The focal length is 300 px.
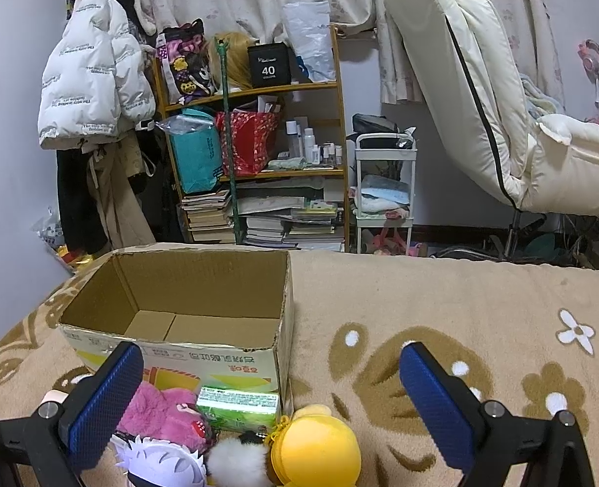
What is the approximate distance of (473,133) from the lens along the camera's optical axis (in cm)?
65.3

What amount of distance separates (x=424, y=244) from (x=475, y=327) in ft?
3.62

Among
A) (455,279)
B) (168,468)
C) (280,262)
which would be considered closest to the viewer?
(168,468)

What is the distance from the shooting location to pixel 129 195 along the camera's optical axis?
111.0 cm

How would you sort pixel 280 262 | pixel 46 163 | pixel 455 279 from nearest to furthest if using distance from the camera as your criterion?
pixel 280 262 < pixel 455 279 < pixel 46 163

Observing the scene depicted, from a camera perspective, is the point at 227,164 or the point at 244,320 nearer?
the point at 244,320

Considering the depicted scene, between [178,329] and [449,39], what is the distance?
0.81 metres

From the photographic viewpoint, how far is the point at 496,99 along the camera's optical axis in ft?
1.80

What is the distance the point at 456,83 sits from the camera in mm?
612

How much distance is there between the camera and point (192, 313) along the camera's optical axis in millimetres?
409

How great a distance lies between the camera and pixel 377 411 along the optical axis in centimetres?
27.7

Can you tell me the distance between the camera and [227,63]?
3.191 ft

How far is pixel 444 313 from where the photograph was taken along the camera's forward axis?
39.3 cm

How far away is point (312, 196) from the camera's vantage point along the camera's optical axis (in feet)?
4.07

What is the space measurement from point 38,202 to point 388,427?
147.0cm

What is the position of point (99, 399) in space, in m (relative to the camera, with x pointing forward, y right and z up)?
(0.064, -0.056, -0.044)

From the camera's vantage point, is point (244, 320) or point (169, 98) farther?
point (169, 98)

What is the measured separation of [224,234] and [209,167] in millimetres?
293

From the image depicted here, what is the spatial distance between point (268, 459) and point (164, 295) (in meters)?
0.27

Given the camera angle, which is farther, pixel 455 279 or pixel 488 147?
pixel 488 147

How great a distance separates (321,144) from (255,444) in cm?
121.7

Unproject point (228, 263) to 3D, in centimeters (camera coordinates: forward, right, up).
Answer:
(36.2, -8.6, -2.5)

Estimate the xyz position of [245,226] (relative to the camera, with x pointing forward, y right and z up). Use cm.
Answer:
(126.2, -22.5, 7.4)
